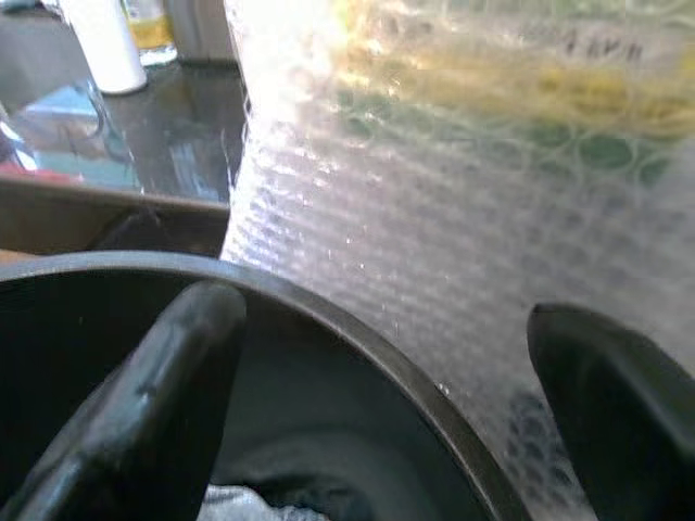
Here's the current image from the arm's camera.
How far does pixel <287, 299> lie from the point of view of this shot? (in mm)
136 millimetres
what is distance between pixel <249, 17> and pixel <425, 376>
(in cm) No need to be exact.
10 centimetres
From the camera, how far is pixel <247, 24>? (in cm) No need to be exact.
12 centimetres
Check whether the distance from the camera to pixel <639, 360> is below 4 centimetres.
No
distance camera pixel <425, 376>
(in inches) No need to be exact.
4 inches
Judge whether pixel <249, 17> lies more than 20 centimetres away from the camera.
No
